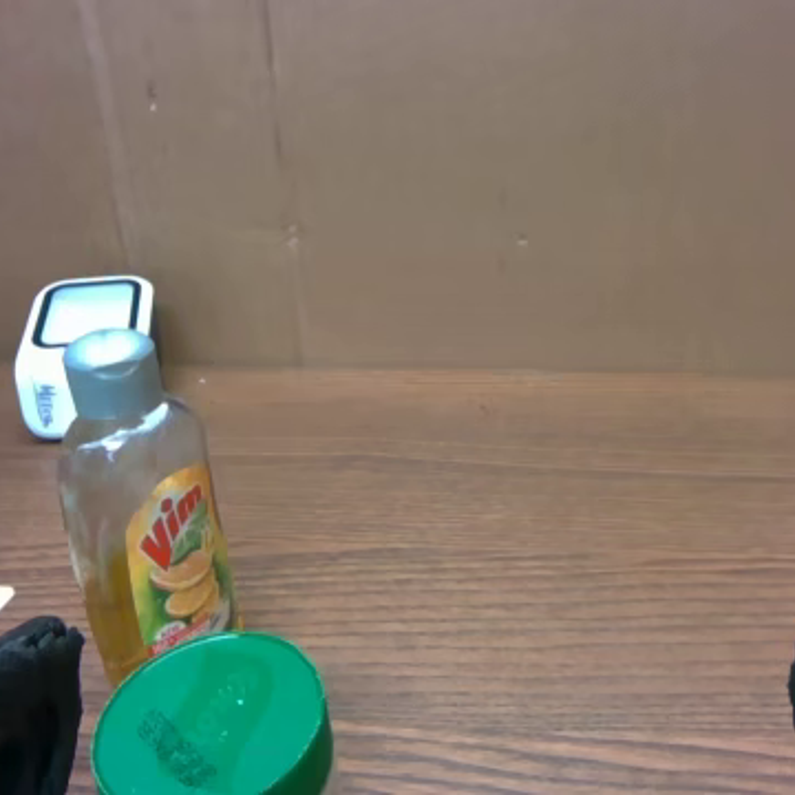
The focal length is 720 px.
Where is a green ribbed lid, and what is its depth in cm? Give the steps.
Pixel: (215, 721)
Edge pixels: (102, 714), (327, 714)
Size in pixels = 327 - 102 = 225 px
Real size ≈ 6.6 cm
Depth = focal length * real size / size in pixels = 720 * 6.6 / 225 = 21.1 cm
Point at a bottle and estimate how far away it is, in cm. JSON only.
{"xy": [135, 473], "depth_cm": 26.2}
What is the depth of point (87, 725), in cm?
30.2
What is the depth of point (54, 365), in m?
0.505
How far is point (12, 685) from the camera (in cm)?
7.8
